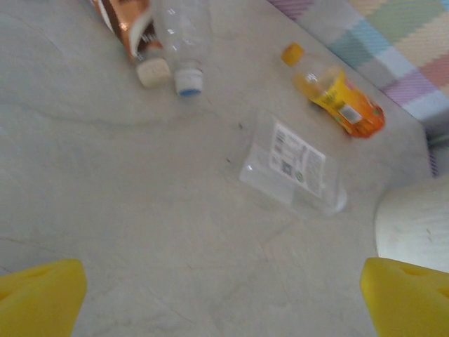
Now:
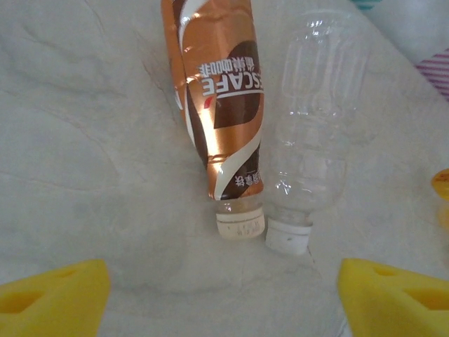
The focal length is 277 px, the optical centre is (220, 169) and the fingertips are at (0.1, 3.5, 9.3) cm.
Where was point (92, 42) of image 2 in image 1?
out of view
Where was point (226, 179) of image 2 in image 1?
[135, 38]
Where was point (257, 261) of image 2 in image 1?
[174, 106]
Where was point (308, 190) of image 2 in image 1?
[191, 44]
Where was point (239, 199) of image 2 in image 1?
[146, 48]
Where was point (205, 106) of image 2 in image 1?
out of view
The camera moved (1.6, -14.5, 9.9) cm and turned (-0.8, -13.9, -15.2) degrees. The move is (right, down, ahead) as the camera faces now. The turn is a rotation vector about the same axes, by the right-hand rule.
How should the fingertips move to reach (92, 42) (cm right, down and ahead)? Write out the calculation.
In image 1: out of view, so can't triangulate
Depth ≈ 18.5 cm
Right of the camera = (x - centre x) × depth / focal length = (92 - 220) × 18.5 / 277 = -8.5 cm
Down from the camera = (y - centre y) × depth / focal length = (42 - 169) × 18.5 / 277 = -8.5 cm
Offset = (right, down, depth) - fingertips = (-8.5, -8.5, 18.5) - (0.1, 3.5, 9.3) = (-8.6, -12.0, 9.2) cm
Between the fingers? no
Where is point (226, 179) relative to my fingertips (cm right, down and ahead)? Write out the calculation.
In image 1: (135, 38)
Lens distortion: small
Without the rotation = (135, 38) rotated by (0.8, 13.9, 15.2) degrees = (240, 28)
Parallax in y = 28 - 179 = -151 px
Pixels from centre = 28 - 169 = -141 px
Depth = (focal length × move down - pixels from centre × move ahead) / parallax = (277 × (-14.5) - (-141) × 9.9) / (-151) = (-4016.5 - (-1395.9)) / (-151) = -2620.6 / (-151) = 17.4 cm
Right of the camera = (x - centre x) × depth / focal length = (226 - 220) × 17.4 / 277 = 0.4 cm
Down from the camera = (y - centre y) × depth / focal length = (179 - 169) × 17.4 / 277 = 0.6 cm
Offset = (right, down, depth) - fingertips = (0.4, 0.6, 17.4) - (0.1, 3.5, 9.3) = (0.3, -2.9, 8.1) cm
Between the fingers? no
